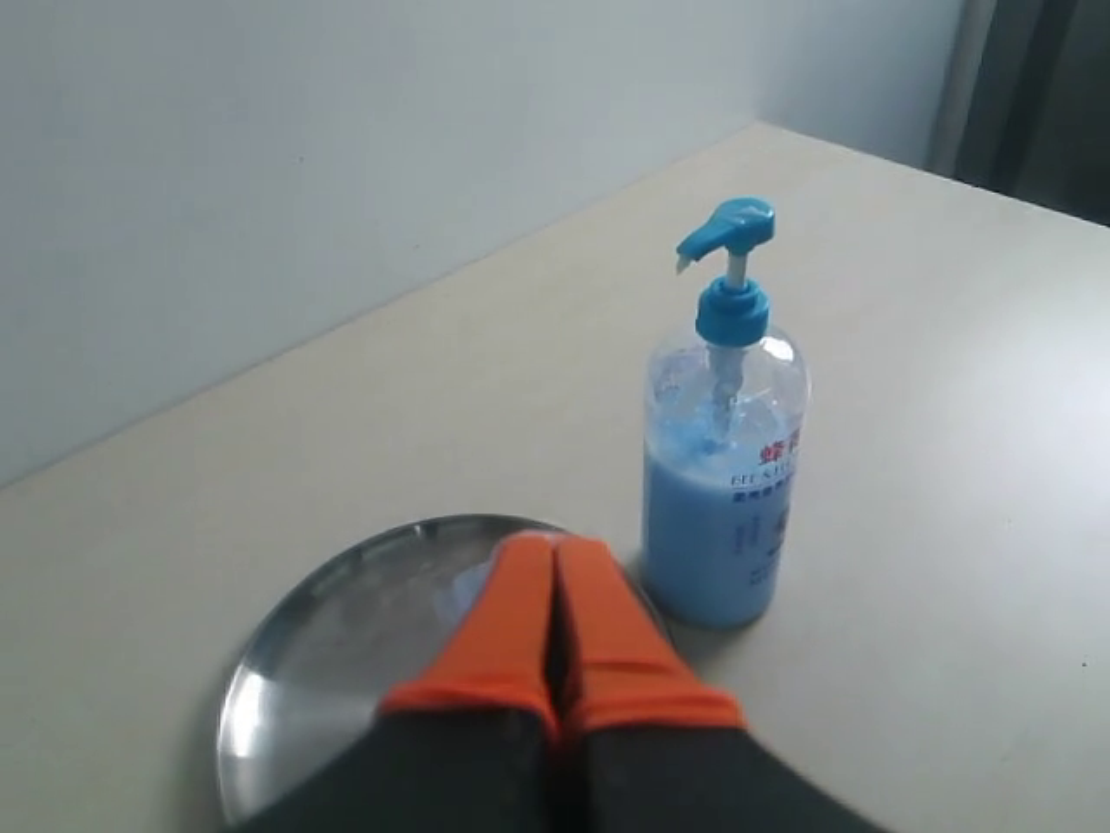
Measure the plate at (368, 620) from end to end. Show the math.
True size ≈ 20.7 cm
Edge pixels: (217, 774), (468, 516)
Apparent size = √((468 − 217)² + (774 − 516)²) = 360 px
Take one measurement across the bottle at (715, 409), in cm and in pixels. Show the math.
True size ≈ 8.2 cm
Edge pixels: (645, 397), (802, 425)
Apparent size = √((802 − 645)² + (425 − 397)²) = 159 px
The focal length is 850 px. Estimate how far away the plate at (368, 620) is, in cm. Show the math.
Depth = focal length × true size ÷ apparent size = 850 × 20.7 ÷ 360 = 48.9 cm
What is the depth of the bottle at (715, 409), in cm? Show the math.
Depth = focal length × true size ÷ apparent size = 850 × 8.2 ÷ 159 = 43.8 cm
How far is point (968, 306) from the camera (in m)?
0.756
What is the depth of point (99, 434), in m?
0.675
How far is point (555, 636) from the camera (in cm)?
9.9
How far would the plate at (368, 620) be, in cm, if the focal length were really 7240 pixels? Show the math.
Depth = focal length × true size ÷ apparent size = 7240 × 20.7 ÷ 360 = 416.3 cm
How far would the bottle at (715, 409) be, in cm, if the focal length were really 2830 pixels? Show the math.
Depth = focal length × true size ÷ apparent size = 2830 × 8.2 ÷ 159 = 145.9 cm
